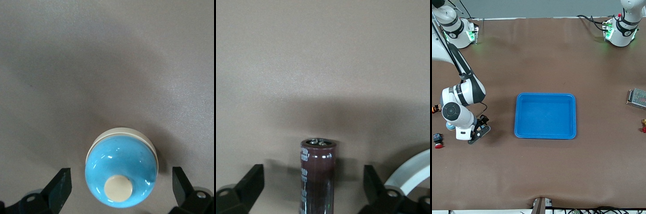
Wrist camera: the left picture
The camera sees the glossy blue dome-shaped bell at 121,174 at a depth of 12.1 cm.
